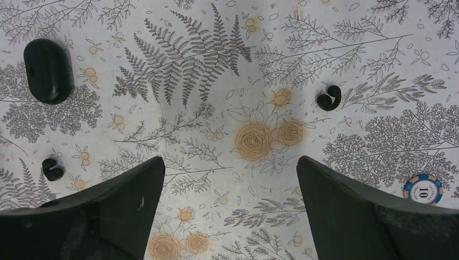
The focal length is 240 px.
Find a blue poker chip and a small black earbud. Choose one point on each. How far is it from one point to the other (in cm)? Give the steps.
Blue poker chip: at (423, 189), depth: about 25.6 cm
Small black earbud: at (326, 104), depth: about 23.8 cm
Gap across the image: about 14.7 cm
Depth gap = 25.6 - 23.8 = 1.8 cm
Total distance = sqrt(gap across the image^2 + depth gap^2) = sqrt(14.7^2 + 1.8^2) = 14.8 cm
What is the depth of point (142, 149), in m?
0.267
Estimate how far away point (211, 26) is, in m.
0.243
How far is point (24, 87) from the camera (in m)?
0.264
